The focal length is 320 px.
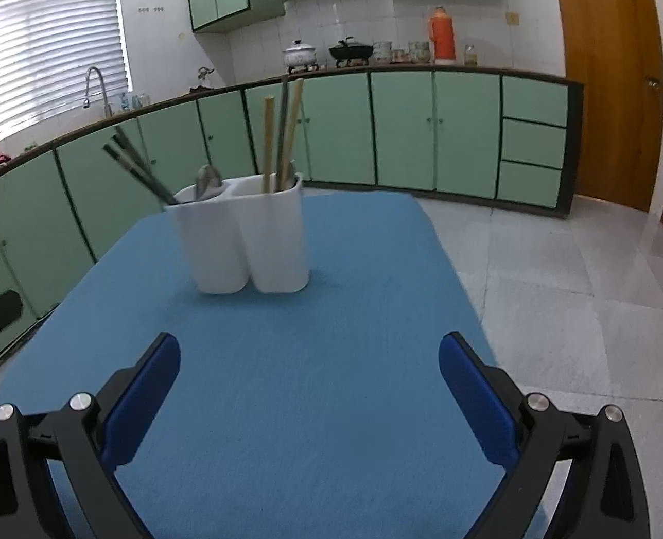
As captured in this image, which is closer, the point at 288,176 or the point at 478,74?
the point at 288,176

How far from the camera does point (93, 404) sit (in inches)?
2.33

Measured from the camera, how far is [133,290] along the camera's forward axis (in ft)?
1.263

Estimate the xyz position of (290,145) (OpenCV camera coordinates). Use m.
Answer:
(-0.041, -0.125, 0.302)

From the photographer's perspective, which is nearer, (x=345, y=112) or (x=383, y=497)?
(x=383, y=497)

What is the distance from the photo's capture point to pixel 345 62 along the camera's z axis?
1.731m

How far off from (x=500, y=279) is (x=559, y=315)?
0.290 m

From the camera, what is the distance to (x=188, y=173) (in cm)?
166.9

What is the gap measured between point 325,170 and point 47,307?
1.825 m

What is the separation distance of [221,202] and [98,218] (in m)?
1.397

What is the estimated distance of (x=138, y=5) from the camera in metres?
1.327

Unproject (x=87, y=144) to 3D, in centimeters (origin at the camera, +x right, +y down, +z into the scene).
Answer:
(-114.1, -57.1, 106.6)

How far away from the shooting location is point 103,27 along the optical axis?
119.4cm

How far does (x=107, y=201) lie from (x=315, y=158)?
1293mm

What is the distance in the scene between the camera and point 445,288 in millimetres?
340

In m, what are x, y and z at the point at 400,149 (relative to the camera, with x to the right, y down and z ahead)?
(0.398, -0.677, 1.677)

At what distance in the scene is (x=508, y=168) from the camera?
4.719ft

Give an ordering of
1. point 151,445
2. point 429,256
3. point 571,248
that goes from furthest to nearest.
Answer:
point 571,248 > point 429,256 > point 151,445

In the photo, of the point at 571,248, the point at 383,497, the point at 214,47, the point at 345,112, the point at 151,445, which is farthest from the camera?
the point at 214,47

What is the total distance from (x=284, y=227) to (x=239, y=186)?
0.256 feet

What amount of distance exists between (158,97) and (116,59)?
1.530 feet

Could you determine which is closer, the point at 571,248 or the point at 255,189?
the point at 255,189

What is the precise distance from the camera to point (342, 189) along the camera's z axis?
201.3 centimetres
